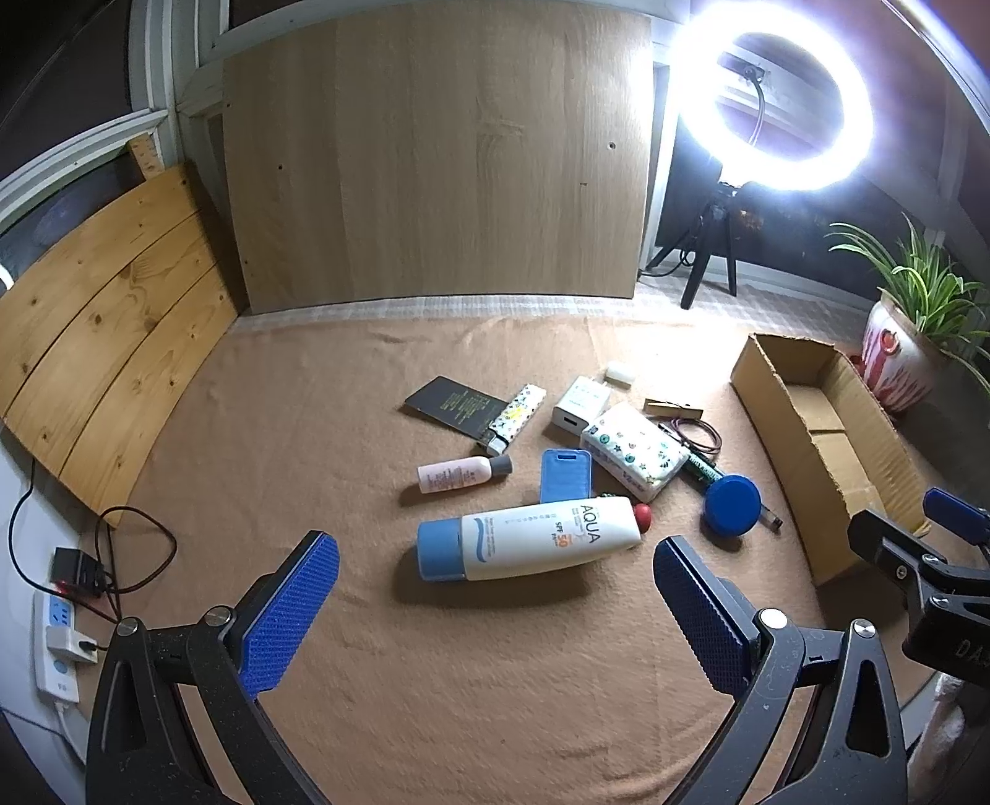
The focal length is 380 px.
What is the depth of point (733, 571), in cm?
23.4
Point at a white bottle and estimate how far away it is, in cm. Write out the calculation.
Location: (524, 540)
Edges: (523, 507), (532, 573)
Apparent size = sqrt((532 - 523)^2 + (573 - 507)^2) = 67 px
Actual size ≈ 4.2 cm
Depth = focal length * actual size / apparent size = 380 * 4.2 / 67 = 23.8 cm
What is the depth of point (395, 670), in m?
0.196
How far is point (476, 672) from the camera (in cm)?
19.9
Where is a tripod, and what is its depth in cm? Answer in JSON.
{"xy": [696, 238], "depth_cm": 43.9}
